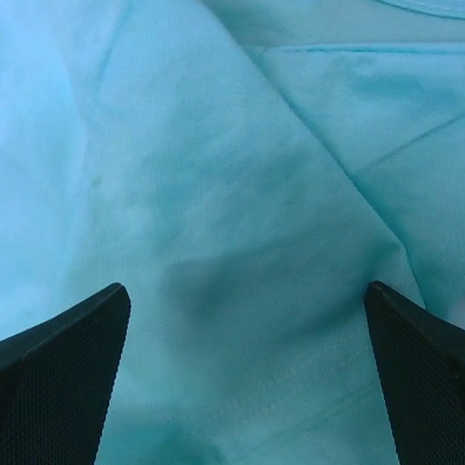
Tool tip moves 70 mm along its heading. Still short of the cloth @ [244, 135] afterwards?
no
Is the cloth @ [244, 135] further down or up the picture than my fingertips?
up
